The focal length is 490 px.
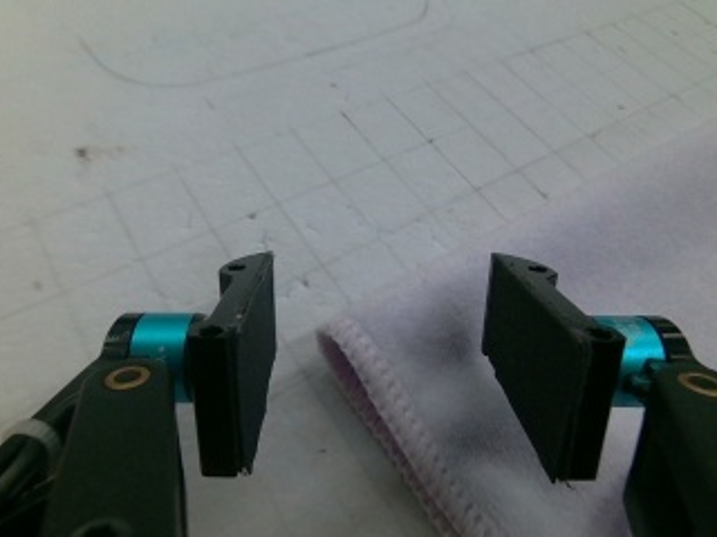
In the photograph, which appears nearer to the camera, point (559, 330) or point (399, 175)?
point (559, 330)

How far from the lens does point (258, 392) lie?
8.0 cm

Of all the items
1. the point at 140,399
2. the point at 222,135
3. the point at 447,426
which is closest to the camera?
the point at 140,399

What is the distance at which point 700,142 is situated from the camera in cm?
19.7

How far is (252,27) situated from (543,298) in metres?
0.156

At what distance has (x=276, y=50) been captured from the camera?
178mm

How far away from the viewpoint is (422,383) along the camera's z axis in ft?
0.321

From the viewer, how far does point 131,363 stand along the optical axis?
0.222 ft

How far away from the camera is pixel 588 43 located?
22.3cm

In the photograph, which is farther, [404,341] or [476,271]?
[476,271]

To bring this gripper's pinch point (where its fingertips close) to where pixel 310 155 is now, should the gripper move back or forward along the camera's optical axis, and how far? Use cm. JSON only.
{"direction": "forward", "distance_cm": 3.8}

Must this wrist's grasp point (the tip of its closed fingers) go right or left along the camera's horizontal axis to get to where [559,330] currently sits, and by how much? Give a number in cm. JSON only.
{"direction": "right", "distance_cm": 2.7}

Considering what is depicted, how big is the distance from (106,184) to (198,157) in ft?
0.088

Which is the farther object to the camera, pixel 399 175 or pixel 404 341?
pixel 399 175

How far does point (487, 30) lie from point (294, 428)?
18.9 centimetres

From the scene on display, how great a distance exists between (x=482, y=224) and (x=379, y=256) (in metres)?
0.036

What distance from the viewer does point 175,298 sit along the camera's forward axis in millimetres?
117

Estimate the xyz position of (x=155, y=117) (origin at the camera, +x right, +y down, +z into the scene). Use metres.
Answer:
(-0.063, -0.047, 0.148)

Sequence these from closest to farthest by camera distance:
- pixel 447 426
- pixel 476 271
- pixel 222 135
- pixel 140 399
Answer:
pixel 140 399 < pixel 447 426 < pixel 476 271 < pixel 222 135

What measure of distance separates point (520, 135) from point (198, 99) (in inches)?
4.45

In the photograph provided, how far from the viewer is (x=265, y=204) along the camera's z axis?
13.8 cm

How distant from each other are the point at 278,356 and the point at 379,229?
0.049 metres

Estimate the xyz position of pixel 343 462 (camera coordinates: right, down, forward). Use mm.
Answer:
(-3, 41, 104)

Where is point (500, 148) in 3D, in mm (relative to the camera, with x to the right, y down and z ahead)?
(49, -42, 172)

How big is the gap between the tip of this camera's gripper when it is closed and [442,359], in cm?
2.1

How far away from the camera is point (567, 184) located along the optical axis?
6.63 inches

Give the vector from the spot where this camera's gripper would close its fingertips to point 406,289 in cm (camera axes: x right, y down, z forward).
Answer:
(0.8, -0.2, 0.8)
